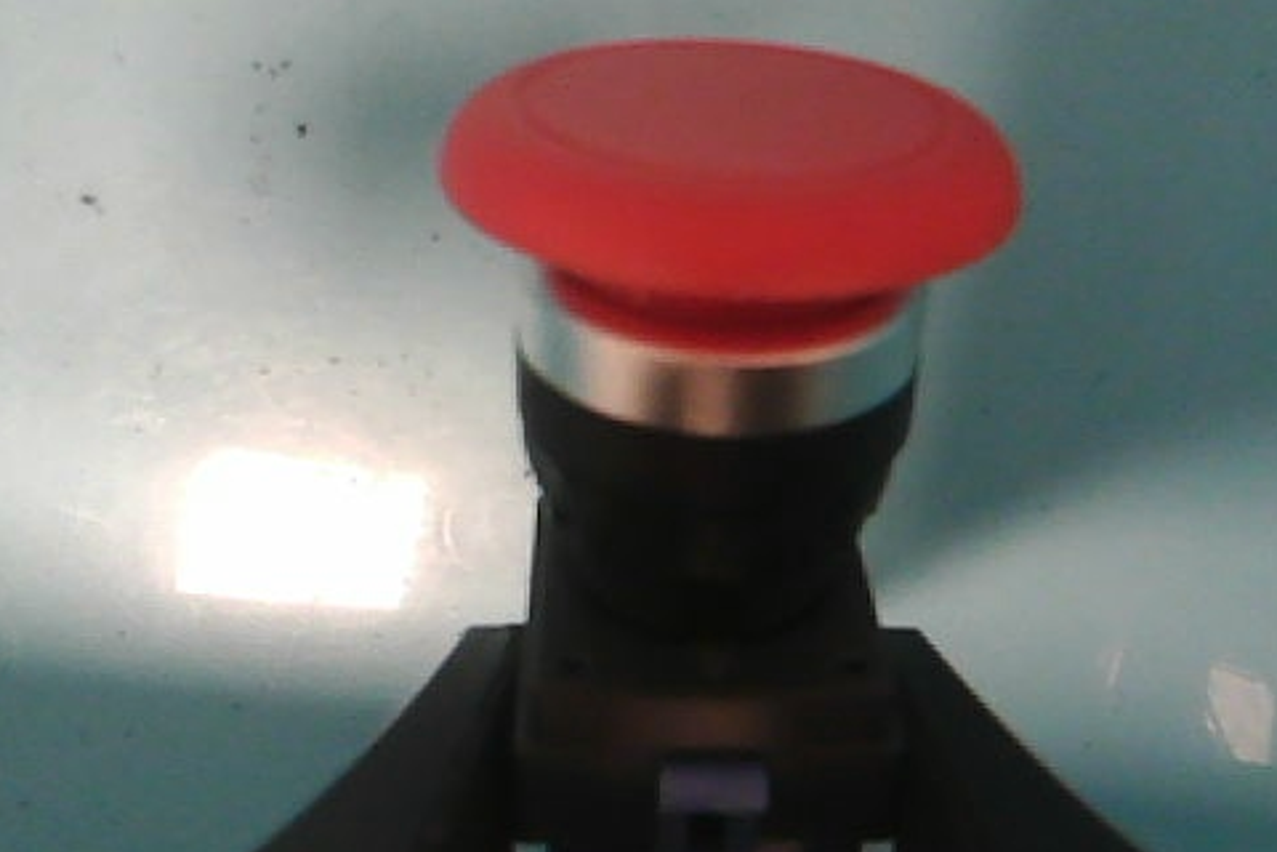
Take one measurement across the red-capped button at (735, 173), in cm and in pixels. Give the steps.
Actual size: about 3.9 cm
Edges: (442, 178), (1014, 170)
Apparent size = sqrt((1014 - 442)^2 + (178 - 170)^2) = 572 px
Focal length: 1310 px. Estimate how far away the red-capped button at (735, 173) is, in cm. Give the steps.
Distance from the camera = focal length * actual size / apparent size = 1310 * 3.9 / 572 = 8.9 cm
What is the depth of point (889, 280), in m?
0.083
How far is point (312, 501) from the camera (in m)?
0.153
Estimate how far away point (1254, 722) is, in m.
0.159
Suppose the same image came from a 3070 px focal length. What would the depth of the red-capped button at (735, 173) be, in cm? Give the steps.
Distance from the camera = focal length * actual size / apparent size = 3070 * 3.9 / 572 = 20.9 cm
